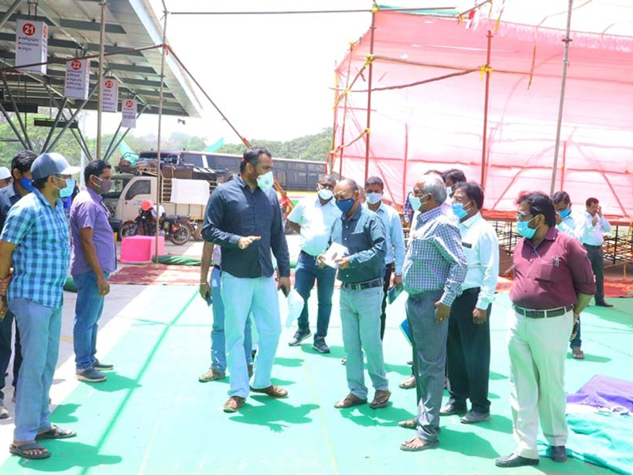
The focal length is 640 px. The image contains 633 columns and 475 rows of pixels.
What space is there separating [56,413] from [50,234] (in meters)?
1.47

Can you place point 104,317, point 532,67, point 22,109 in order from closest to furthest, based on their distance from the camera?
point 104,317 < point 532,67 < point 22,109

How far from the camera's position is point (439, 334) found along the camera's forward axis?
4.08 m

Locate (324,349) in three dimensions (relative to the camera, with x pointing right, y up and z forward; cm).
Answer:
(8, -113, 645)

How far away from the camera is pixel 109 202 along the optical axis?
19204 millimetres

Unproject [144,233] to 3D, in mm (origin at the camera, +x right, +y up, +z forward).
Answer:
(-4435, 112, 16727)

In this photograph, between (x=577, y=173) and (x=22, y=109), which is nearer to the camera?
(x=577, y=173)

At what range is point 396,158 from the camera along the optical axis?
13396 millimetres

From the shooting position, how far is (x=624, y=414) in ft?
14.7

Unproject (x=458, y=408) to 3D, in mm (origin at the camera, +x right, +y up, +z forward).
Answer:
(1056, -1273, 4718)

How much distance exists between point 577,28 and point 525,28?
1167 mm

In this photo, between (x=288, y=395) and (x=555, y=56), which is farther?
(x=555, y=56)

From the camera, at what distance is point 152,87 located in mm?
20764

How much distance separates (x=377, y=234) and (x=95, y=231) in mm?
2328

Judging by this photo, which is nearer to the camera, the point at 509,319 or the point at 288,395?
the point at 509,319

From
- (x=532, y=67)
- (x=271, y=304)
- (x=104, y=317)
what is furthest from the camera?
(x=532, y=67)

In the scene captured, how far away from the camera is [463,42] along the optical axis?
12.7 meters

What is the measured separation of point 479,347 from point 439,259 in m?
0.86

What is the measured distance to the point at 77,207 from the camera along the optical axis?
5113 millimetres

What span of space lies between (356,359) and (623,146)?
37.6 ft

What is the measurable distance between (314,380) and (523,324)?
2.25 meters

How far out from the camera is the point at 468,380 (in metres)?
4.75

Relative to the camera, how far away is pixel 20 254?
378 cm
